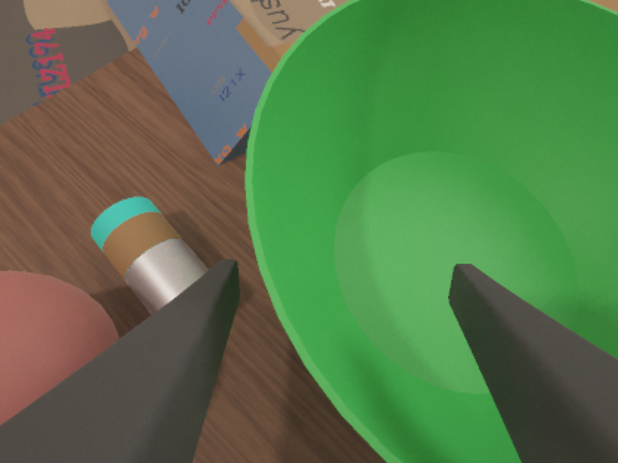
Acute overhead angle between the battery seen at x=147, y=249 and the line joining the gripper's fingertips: 46 deg
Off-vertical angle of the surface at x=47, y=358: 40 deg
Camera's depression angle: 66 deg
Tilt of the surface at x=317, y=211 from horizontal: 55 deg
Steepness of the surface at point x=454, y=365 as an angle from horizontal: 0 deg
